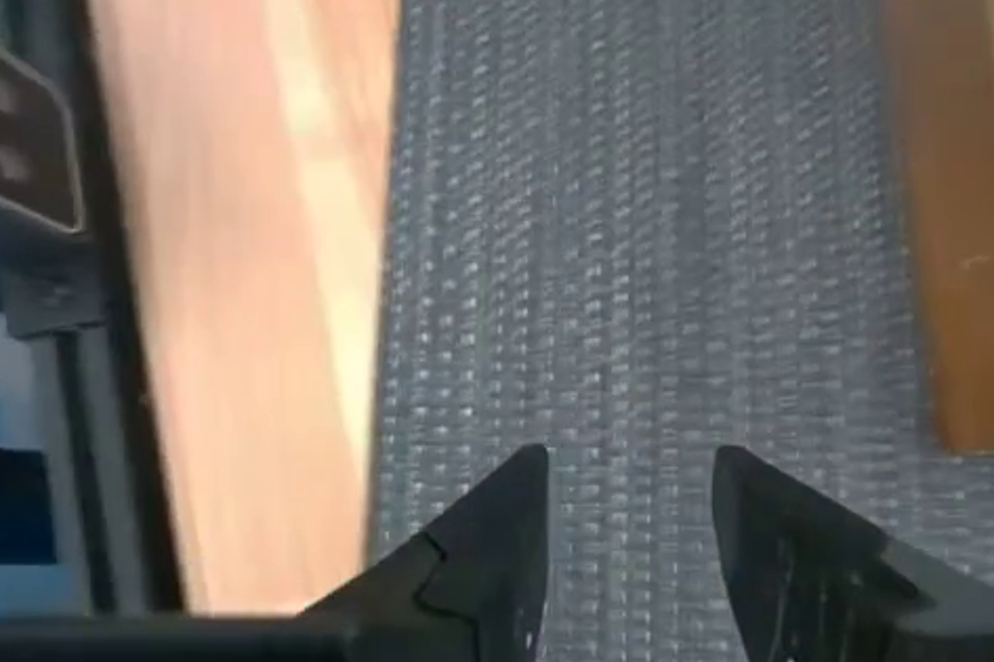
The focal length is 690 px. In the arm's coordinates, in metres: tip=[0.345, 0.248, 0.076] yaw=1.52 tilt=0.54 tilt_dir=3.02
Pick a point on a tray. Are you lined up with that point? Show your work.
Tray: pixel (967, 225)
Going straight down, the gripper lands at: (605, 493)
Gap right in the picture ≈ 0.098 m
Gap up in the picture ≈ 0.071 m
Picture right, in the arm's axes = (cos(yaw), sin(yaw)) = (cos(1.52), sin(1.52)) = (0.051, 0.999)
Picture up, in the arm's axes = (-sin(yaw), cos(yaw)) = (-0.999, 0.051)
Move = gap right × picture right + gap up × picture up = 0.098 × (0.051, 0.999) + 0.071 × (-0.999, 0.051) = (-0.066, 0.102) m
Goal = tip + move = (0.345, 0.248) + (-0.066, 0.102) = (0.279, 0.350) m
Length of the move = √((-0.066)² + 0.102²) = 0.121 m
Lined up (within 0.02 m)? 0.121 ≥ 0.02, so no
